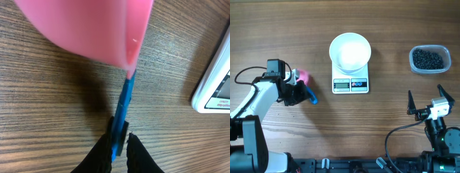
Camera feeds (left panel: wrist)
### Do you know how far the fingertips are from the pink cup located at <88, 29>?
7 centimetres

